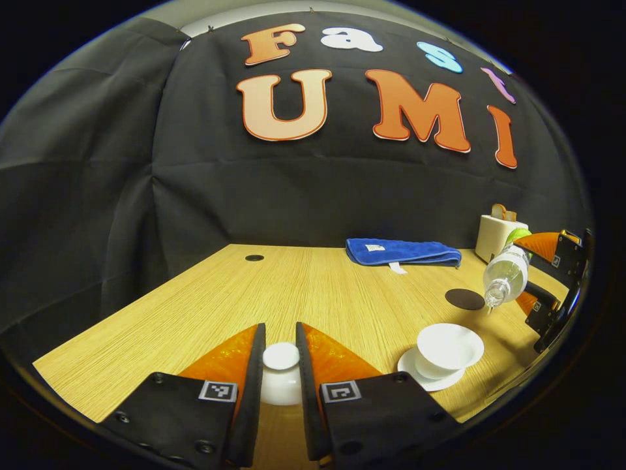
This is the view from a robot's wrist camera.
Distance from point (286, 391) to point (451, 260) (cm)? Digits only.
61.1
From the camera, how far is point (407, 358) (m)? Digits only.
0.180
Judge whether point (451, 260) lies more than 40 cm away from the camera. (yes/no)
yes
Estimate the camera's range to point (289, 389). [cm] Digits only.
7.6
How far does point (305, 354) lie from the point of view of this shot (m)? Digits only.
0.099
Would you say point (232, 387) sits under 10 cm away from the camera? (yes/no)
yes
